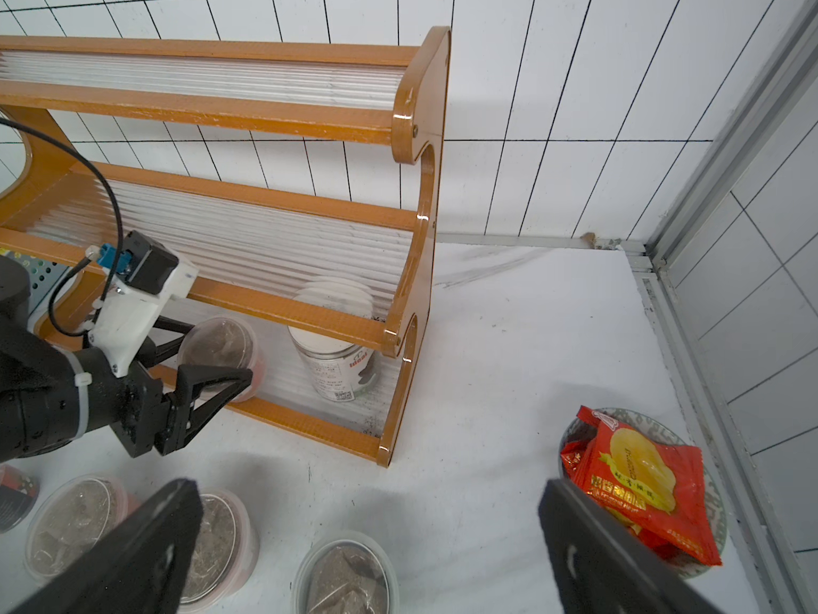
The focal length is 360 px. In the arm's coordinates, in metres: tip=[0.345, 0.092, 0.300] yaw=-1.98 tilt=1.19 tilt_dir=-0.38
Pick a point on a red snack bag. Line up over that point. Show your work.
Red snack bag: pixel (641, 477)
Spot straight below the gripper: (392, 585)
Offset right in the image ~ 0.199 m
Offset up in the image ~ 0.063 m
Image right, in the arm's axes = (cos(yaw), sin(yaw)) = (cos(-1.98), sin(-1.98)) = (-0.398, -0.917)
Image up, in the arm's axes = (-sin(yaw), cos(yaw)) = (0.917, -0.398)
Move = offset right * image right + offset up * image up = 0.199 * (-0.398, -0.917) + 0.063 * (0.917, -0.398) = (-0.021, -0.208) m
Target = tip + move = (0.345, 0.092) + (-0.021, -0.208) = (0.324, -0.116) m
Distance to move = sqrt((-0.021)**2 + (-0.208)**2) = 0.209 m
Lined up to begin with (within 0.02 m)? 0.209 >= 0.02, so no
